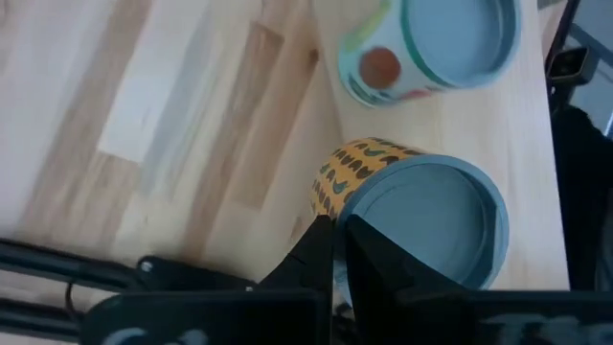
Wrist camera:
Report the depth value at the point at <308, 162>. (in m) about 0.37m
Report the depth value at the orange can at <407, 216>. (in m) about 0.12m
Report the depth value at the point at <464, 36>. (in m) about 0.15m
